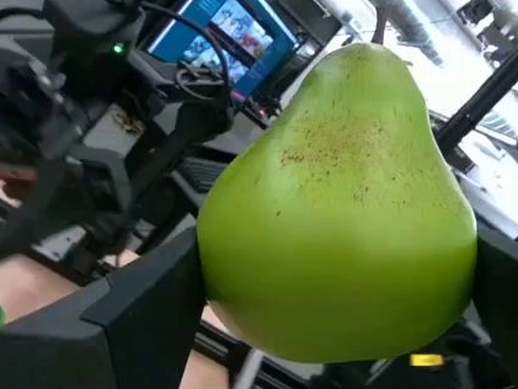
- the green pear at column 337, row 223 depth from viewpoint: 83 mm.
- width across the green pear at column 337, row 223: 63 mm.
